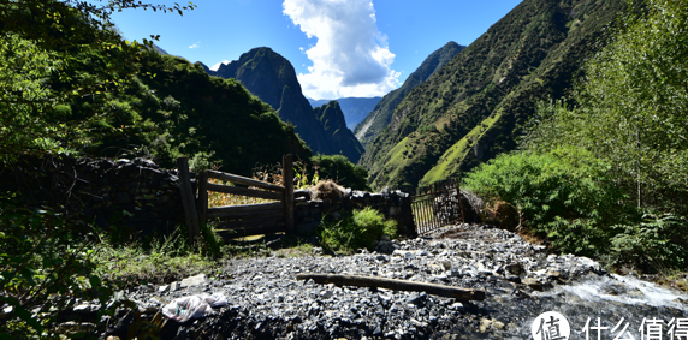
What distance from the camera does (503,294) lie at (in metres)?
4.55

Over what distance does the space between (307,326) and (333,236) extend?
158 inches

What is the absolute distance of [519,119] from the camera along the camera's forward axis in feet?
215

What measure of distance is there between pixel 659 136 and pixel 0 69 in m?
12.5

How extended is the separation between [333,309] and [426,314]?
1.18 m

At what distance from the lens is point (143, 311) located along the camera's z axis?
3.40 meters

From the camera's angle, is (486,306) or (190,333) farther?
(486,306)

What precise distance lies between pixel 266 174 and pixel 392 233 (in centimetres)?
410

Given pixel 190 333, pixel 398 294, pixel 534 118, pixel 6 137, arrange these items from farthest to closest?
pixel 534 118 → pixel 398 294 → pixel 190 333 → pixel 6 137

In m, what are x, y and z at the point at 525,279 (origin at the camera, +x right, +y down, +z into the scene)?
(3.23, 1.96, 5.17)

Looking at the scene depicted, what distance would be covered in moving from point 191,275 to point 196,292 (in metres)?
0.88

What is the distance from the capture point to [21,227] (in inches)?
68.4

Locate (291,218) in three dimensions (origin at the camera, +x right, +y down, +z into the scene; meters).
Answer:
(-1.31, 1.21, 7.41)

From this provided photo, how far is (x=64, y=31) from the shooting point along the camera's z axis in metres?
2.46

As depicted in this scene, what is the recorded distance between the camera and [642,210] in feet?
23.3

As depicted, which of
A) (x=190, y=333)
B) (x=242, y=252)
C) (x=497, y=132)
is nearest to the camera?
(x=190, y=333)

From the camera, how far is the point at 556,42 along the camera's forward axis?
78324 millimetres

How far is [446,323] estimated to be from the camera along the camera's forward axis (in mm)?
3601

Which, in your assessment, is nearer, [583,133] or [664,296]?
[664,296]

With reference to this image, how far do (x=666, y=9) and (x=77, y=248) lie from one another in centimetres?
1195

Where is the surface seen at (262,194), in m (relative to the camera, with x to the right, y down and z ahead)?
(-1.92, 0.58, 7.05)

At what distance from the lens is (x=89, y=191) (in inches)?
224

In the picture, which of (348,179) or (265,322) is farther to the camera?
(348,179)
